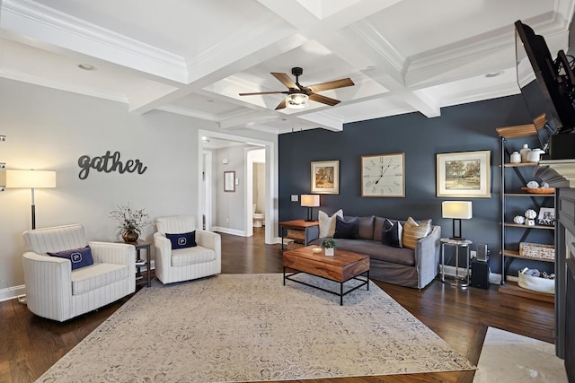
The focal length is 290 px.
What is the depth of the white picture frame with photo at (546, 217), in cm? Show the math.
Edge pixels: (546, 207), (546, 225)
Physical size ≈ 23.1 cm
Size in pixels = 225 - 207 = 18 px
Distance from the camera = focal length · physical size / size in pixels = 290 · 23.1 / 18 = 372.2 cm
